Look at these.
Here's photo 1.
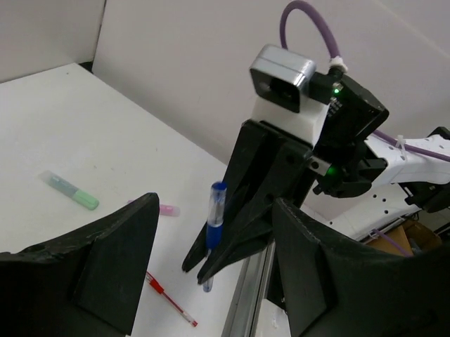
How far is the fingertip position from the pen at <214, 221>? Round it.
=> Measured at the fingertips, my distance to the pen at <214, 221> is 0.04 m.
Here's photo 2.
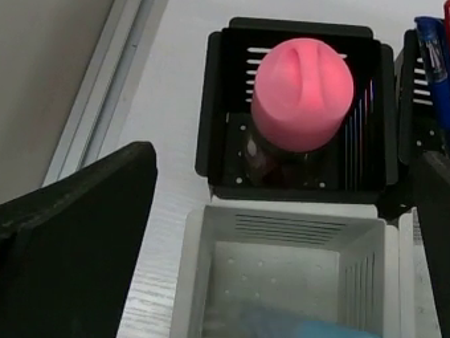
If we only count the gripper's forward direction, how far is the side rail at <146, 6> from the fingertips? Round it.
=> The side rail at <146, 6> lies ahead of the gripper tips, along the gripper axis, by 0.22 m.
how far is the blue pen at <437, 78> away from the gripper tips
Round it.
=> From the fingertips, the distance to the blue pen at <437, 78> comes to 0.14 m.
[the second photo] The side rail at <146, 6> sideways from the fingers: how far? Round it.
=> Measured left/right from the fingertips, the side rail at <146, 6> sits 0.11 m left.
